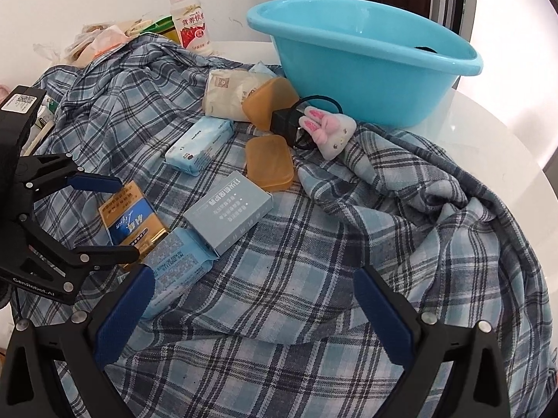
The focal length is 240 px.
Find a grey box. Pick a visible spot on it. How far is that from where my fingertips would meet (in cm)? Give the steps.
Where the fingertips would meet: pixel (254, 263), depth: about 12.9 cm
Grey box: pixel (235, 204), depth: about 19.3 cm
Forward = object depth - fingertip depth = 19.3 - 12.9 = 6.4 cm
Right of the fingertips: about -1.5 cm
Down from the fingertips: about -3.1 cm
Straight-line distance = sqrt(forward^2 + right^2 + down^2) = sqrt(6.4^2 + (-1.5)^2 + (-3.1)^2) = 7.3 cm
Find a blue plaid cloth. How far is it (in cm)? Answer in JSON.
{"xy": [269, 349], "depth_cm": 14.3}
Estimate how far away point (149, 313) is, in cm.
15.7
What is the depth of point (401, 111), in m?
0.201
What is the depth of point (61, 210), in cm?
24.2
